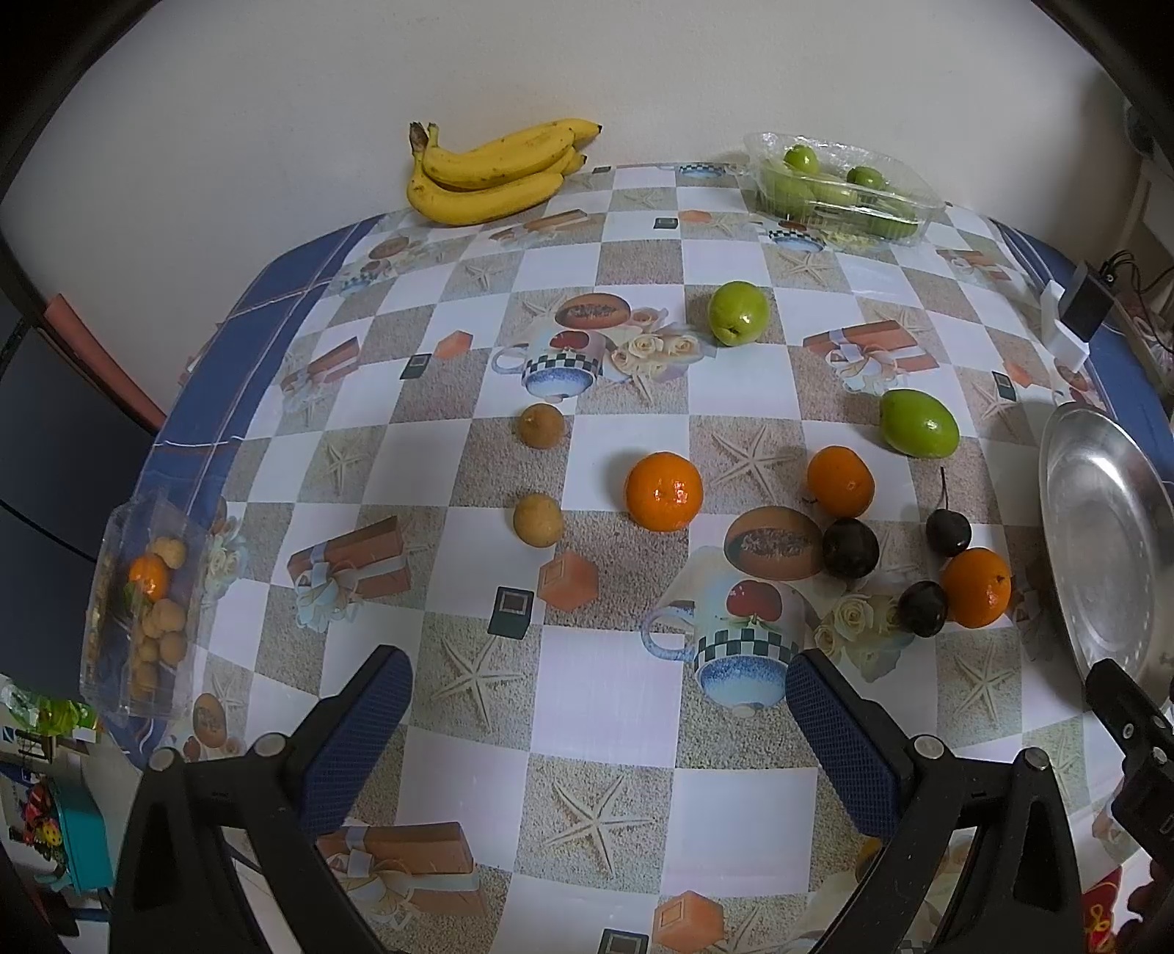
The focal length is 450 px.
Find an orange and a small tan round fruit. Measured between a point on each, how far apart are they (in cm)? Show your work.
Orange: pixel (662, 488), depth: about 20.0 cm
Small tan round fruit: pixel (536, 514), depth: about 21.3 cm
Difference across the image: about 5.9 cm
Depth difference = 21.3 - 20.0 = 1.3 cm
Distance = sqrt(difference across the image^2 + depth difference^2) = sqrt(5.9^2 + 1.3^2) = 6.0 cm
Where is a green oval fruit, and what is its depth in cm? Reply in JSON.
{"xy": [919, 425], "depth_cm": 19.2}
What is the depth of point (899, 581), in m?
0.19
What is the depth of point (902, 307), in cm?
26.2
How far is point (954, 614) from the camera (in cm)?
16.5
